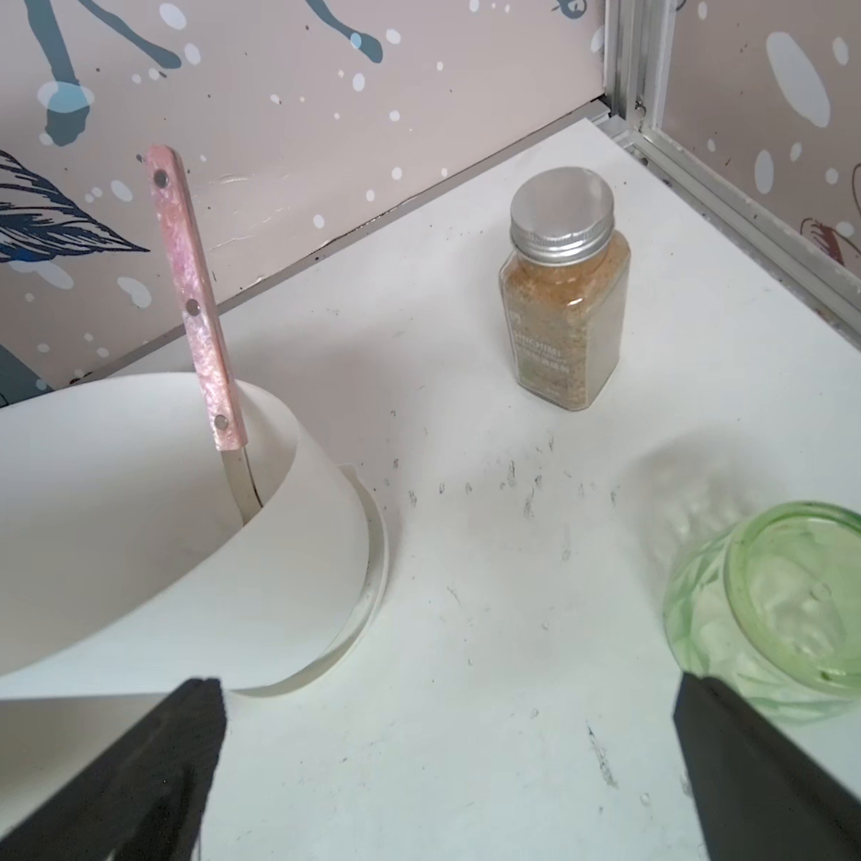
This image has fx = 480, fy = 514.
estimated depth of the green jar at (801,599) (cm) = 15.7
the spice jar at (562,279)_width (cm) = 6.0
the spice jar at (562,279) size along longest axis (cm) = 11.4
